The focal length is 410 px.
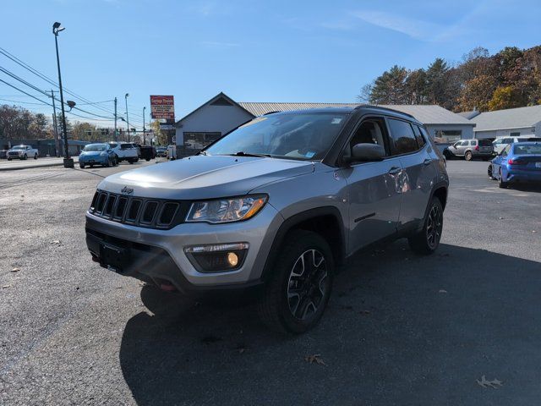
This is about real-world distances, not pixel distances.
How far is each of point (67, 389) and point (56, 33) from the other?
3062 centimetres

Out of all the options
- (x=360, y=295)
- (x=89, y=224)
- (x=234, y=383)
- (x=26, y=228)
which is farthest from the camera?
(x=26, y=228)

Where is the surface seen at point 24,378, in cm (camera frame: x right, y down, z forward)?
(-163, 117, 272)

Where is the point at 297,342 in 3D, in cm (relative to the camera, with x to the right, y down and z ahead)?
(21, 109, 320)

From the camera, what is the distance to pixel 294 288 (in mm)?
3219

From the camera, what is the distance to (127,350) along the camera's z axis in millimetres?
3080

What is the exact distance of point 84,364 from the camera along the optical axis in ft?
9.50

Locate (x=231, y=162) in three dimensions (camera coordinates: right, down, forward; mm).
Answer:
(-336, -343, 3496)

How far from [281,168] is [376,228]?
143 cm

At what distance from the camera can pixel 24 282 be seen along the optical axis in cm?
446

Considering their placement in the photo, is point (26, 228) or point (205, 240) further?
point (26, 228)

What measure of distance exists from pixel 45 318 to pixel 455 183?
1431 cm

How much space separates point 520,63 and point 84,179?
70.1 meters

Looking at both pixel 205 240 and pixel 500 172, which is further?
pixel 500 172

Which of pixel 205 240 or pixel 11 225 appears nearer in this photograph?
pixel 205 240

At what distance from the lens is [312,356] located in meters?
3.00

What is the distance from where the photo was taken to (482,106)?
66375 mm

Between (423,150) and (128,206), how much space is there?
3888 mm

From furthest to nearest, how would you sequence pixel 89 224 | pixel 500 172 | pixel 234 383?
1. pixel 500 172
2. pixel 89 224
3. pixel 234 383

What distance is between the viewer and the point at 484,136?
5434 cm

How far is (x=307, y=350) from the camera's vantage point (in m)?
3.09

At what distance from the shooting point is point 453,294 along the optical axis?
4.18 meters

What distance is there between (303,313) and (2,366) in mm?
2191
